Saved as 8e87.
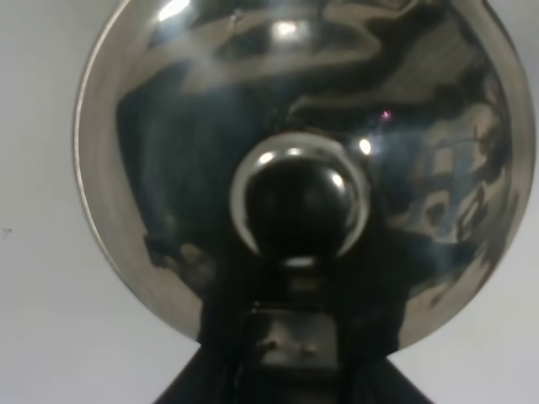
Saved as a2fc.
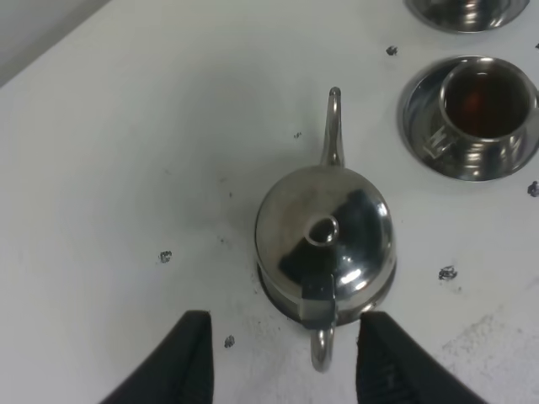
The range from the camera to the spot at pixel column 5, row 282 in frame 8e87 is 27 cm.
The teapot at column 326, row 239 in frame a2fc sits 26 cm from the camera.
